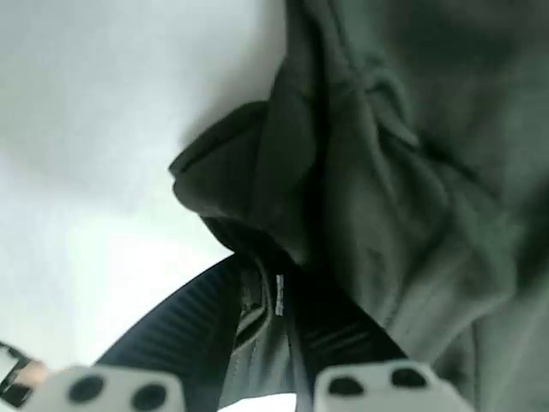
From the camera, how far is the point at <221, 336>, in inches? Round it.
Close to 4 inches.
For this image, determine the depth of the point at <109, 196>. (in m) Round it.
I'd say 0.11 meters.
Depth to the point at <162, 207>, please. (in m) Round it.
About 0.11 meters from the camera.
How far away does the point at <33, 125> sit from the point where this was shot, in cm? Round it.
Looks like 10 centimeters.
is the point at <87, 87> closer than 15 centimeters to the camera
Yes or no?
Yes.
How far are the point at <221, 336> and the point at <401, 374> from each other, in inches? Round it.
Somewhere around 2 inches.
